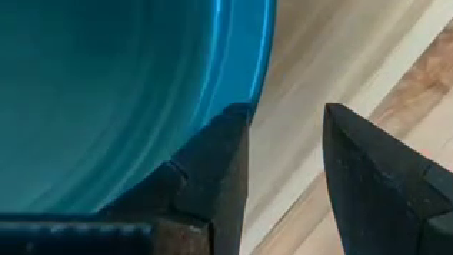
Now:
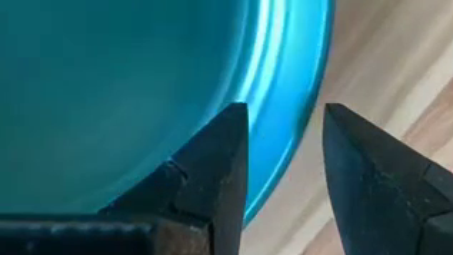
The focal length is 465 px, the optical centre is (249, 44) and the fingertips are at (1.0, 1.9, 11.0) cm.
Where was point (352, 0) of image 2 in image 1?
[293, 1]
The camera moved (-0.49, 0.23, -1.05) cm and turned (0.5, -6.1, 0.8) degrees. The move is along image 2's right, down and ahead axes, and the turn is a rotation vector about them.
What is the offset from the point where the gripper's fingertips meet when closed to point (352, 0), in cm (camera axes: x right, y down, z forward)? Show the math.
In image 1: (293, 1)
Lens distortion: small
Corrected for the turn = (293, 1) rotated by (-0.5, 6.1, -0.8) degrees = (343, 3)
Disparity in x = 343 - 352 = -9 px, too small to triangulate
Depth by eye: about 13.7 cm
Right of the camera = (x - centre x) * depth / focal length = (352 - 249) * 13.7 / 465 = 3.0 cm
Down from the camera = (y - centre y) * depth / focal length = (0 - 44) * 13.7 / 465 = -1.3 cm
Offset = (right, down, depth) - fingertips = (3.0, -1.3, 13.7) - (1.0, 1.9, 11.0) = (2.0, -3.2, 2.7) cm
Is that point where the fingertips would close? no
